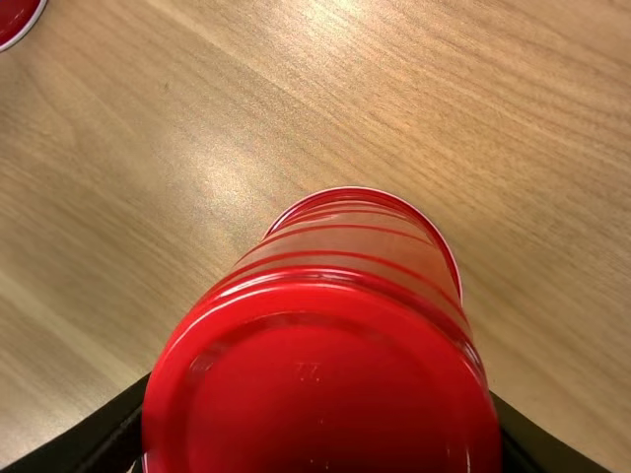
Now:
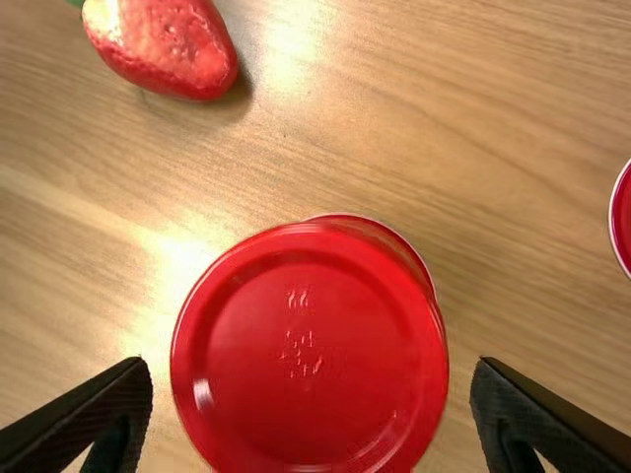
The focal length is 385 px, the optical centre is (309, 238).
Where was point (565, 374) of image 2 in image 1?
out of view
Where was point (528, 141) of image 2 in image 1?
out of view
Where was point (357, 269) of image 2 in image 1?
moved
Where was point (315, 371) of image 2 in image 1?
moved
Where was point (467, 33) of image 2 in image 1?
out of view
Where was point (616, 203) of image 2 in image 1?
out of view
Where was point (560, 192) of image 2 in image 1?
out of view
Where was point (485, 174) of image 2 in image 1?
out of view
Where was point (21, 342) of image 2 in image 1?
out of view
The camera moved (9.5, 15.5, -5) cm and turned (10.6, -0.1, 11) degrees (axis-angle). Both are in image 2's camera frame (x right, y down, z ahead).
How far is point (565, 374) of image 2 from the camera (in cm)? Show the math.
Match in image 1: out of view, so can't triangulate
Depth ≈ 17.9 cm
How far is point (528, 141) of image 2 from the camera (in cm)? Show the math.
Match in image 1: out of view, so can't triangulate
Depth ≈ 18.8 cm
